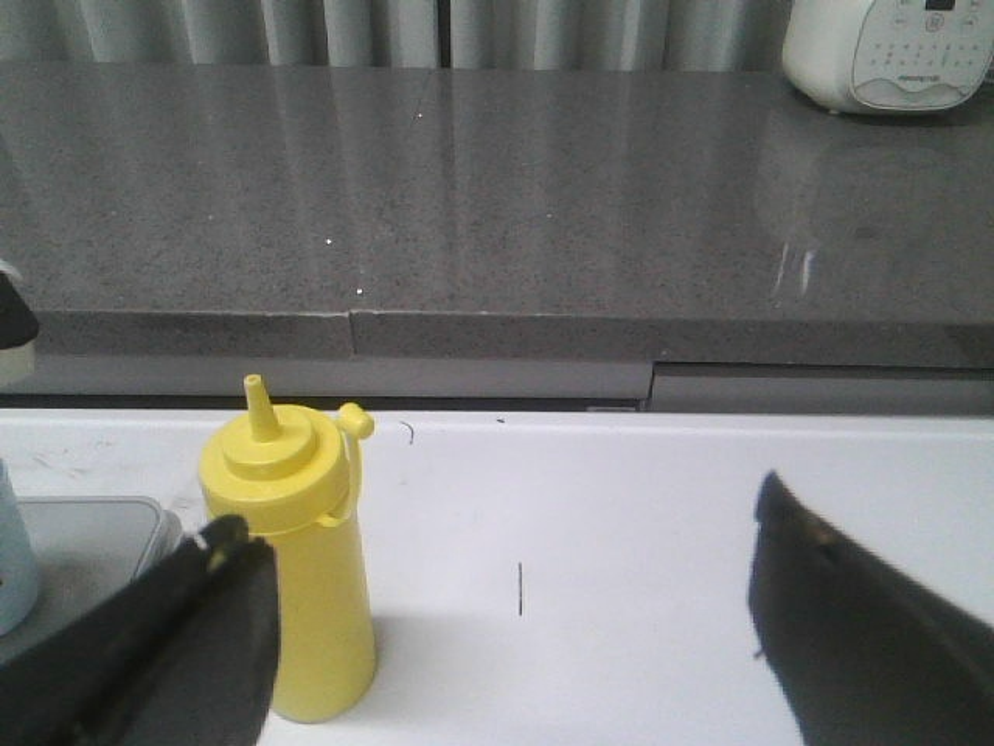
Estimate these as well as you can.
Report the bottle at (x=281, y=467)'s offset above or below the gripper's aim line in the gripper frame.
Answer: The gripper should go 3.1 inches down.
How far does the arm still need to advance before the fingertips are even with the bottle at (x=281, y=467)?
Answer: 6.8 inches along the approach axis.
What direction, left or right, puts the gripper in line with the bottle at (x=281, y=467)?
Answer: The bottle at (x=281, y=467)? left.
